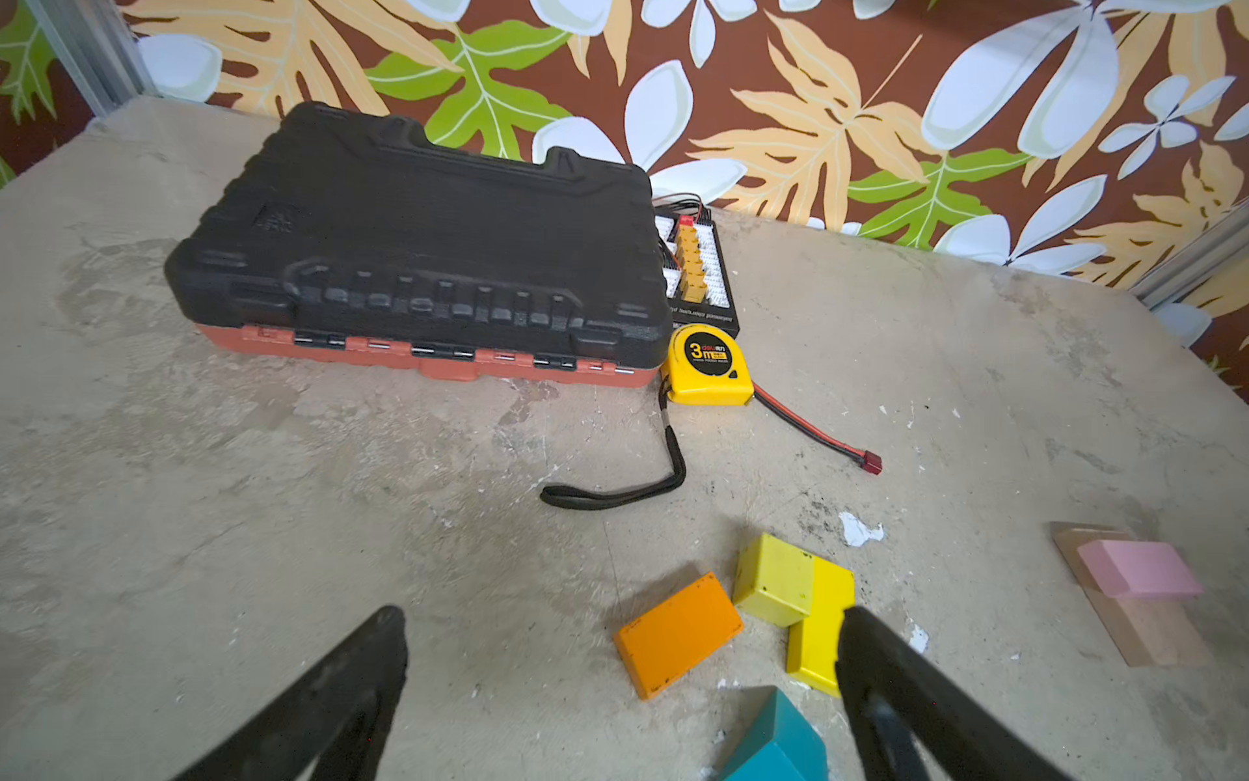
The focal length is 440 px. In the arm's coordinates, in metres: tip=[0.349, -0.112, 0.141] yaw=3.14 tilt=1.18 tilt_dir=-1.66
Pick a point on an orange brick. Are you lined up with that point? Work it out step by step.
Orange brick: pixel (678, 635)
Going straight down, the gripper lands at: (553, 713)
Error right in the image ~ 0.054 m
Error up in the image ~ 0.027 m
Image right, in the arm's axes = (cos(yaw), sin(yaw)) = (cos(3.14), sin(3.14)) = (-1.000, 0.002)
Image up, in the arm's axes = (-sin(yaw), cos(yaw)) = (-0.002, -1.000)
Move = error right * image right + error up * image up = 0.054 * (-1.000, 0.002) + 0.027 * (-0.002, -1.000) = (-0.054, -0.027) m
Goal = tip + move = (0.349, -0.112) + (-0.054, -0.027) = (0.295, -0.139) m
Length of the move = sqrt((-0.054)**2 + (-0.027)**2) = 0.060 m
Lined up (within 0.02 m)? 0.060 >= 0.02, so no
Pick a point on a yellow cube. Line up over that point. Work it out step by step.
Yellow cube: pixel (775, 578)
Going straight down, the gripper lands at: (553, 713)
Error right in the image ~ 0.101 m
Error up in the image ~ 0.049 m
Image right, in the arm's axes = (cos(yaw), sin(yaw)) = (cos(3.14), sin(3.14)) = (-1.000, 0.002)
Image up, in the arm's axes = (-sin(yaw), cos(yaw)) = (-0.002, -1.000)
Move = error right * image right + error up * image up = 0.101 * (-1.000, 0.002) + 0.049 * (-0.002, -1.000) = (-0.101, -0.049) m
Goal = tip + move = (0.349, -0.112) + (-0.101, -0.049) = (0.248, -0.161) m
Length of the move = sqrt((-0.101)**2 + (-0.049)**2) = 0.112 m
Lined up before the move (within 0.02 m)? 0.112 >= 0.02, so no
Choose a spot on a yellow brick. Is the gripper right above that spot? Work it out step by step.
Yellow brick: pixel (818, 635)
Going straight down, the gripper lands at: (553, 713)
Error right in the image ~ 0.127 m
Error up in the image ~ 0.030 m
Image right, in the arm's axes = (cos(yaw), sin(yaw)) = (cos(3.14), sin(3.14)) = (-1.000, 0.002)
Image up, in the arm's axes = (-sin(yaw), cos(yaw)) = (-0.002, -1.000)
Move = error right * image right + error up * image up = 0.127 * (-1.000, 0.002) + 0.030 * (-0.002, -1.000) = (-0.127, -0.030) m
Goal = tip + move = (0.349, -0.112) + (-0.127, -0.030) = (0.222, -0.142) m
Length of the move = sqrt((-0.127)**2 + (-0.030)**2) = 0.130 m
Lined up (within 0.02 m)? 0.130 >= 0.02, so no
